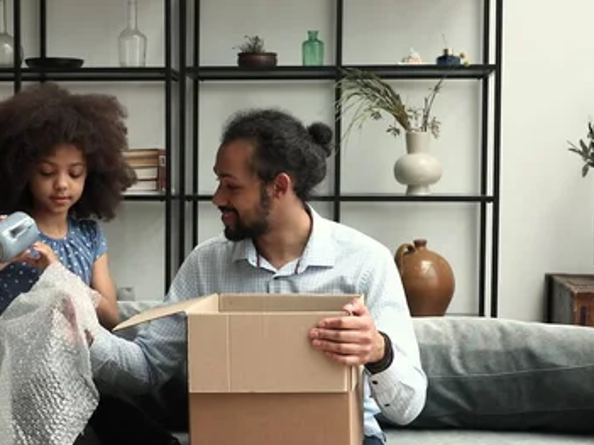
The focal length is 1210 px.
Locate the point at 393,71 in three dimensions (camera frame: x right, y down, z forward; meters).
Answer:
(0.36, -0.57, 4.59)

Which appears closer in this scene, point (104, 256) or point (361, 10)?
point (104, 256)

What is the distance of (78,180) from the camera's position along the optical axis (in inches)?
97.1

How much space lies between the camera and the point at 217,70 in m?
4.60

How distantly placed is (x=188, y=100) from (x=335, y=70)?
0.65 m

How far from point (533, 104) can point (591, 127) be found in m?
0.29

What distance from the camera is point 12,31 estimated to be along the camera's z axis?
16.1 ft

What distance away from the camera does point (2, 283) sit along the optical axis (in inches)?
94.7

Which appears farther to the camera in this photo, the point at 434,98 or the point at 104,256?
the point at 434,98

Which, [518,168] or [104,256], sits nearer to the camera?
[104,256]

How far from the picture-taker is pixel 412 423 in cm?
259

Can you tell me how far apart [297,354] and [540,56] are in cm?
310

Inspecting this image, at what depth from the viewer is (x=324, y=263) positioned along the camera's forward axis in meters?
2.37

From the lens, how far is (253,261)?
7.89 ft

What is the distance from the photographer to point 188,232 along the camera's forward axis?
4.89m

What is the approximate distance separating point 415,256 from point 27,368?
2365mm

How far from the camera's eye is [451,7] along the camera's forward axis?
4.79 meters

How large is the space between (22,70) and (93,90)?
1.19 ft

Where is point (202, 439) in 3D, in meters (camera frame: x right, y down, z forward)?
(-0.16, 0.36, 1.99)

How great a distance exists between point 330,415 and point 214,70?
2807mm

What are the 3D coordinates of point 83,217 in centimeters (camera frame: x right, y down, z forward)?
(-46, -1, 259)
